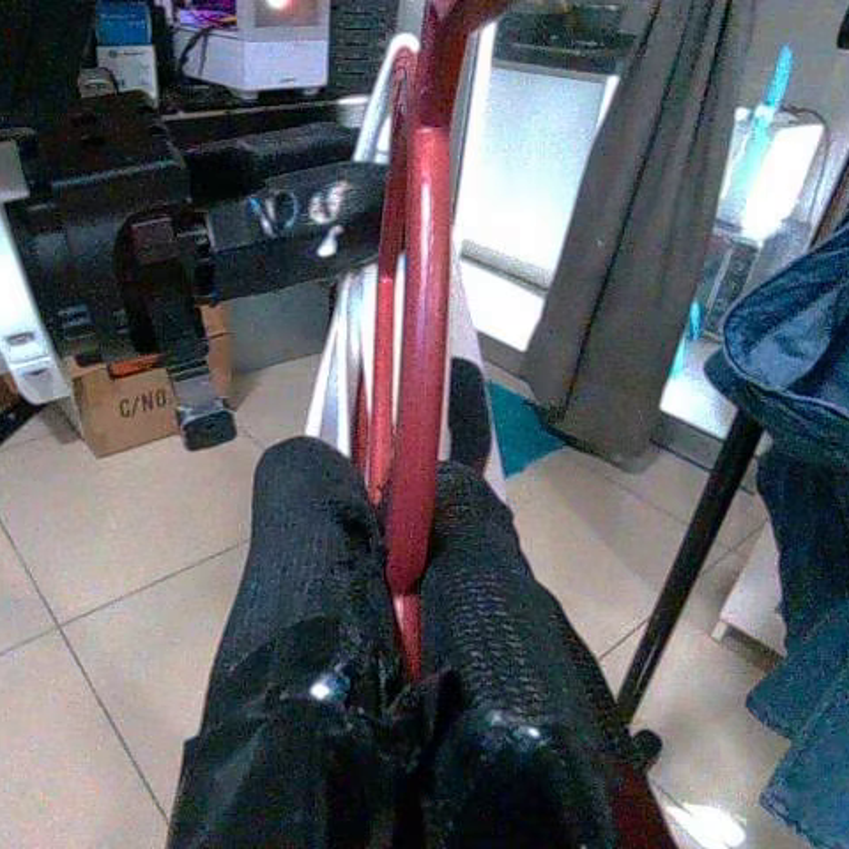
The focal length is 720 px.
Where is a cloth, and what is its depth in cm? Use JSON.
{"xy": [630, 266], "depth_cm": 121.8}
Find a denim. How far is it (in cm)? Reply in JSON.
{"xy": [803, 358], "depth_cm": 50.3}
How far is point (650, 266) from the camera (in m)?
1.20
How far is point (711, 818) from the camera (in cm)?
90.8
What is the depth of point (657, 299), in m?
1.22
